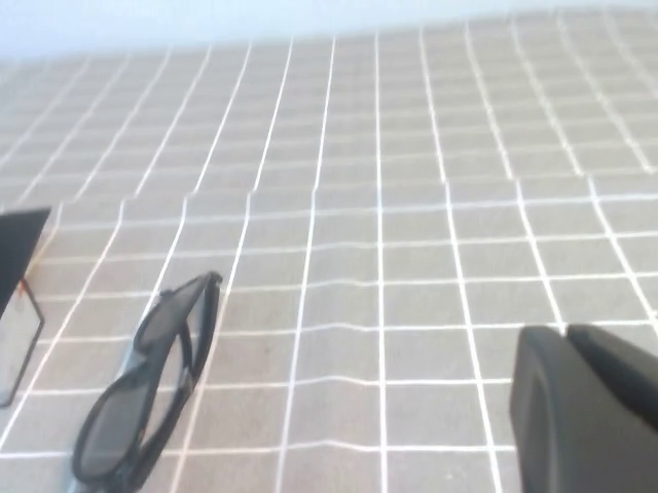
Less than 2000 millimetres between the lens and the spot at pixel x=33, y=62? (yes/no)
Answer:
Yes
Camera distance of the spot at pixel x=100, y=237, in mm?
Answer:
457 millimetres
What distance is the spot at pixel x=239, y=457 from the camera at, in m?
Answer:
0.29 metres
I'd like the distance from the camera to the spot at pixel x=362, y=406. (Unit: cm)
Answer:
31 centimetres
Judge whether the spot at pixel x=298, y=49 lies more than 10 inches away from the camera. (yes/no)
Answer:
Yes
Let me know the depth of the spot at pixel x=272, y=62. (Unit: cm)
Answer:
73 centimetres
